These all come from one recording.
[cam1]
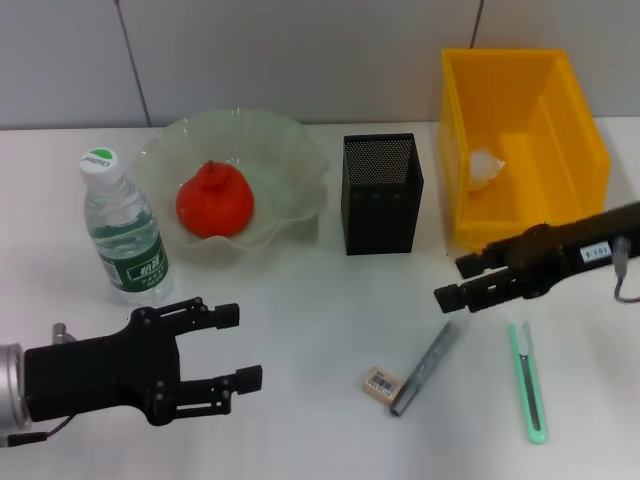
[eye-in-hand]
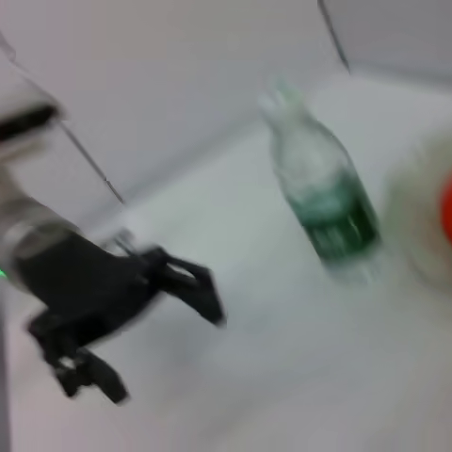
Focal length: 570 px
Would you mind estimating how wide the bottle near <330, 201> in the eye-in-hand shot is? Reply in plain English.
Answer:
6.0 centimetres, roughly.
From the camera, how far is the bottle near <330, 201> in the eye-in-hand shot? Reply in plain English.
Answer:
The depth is 43.8 centimetres.
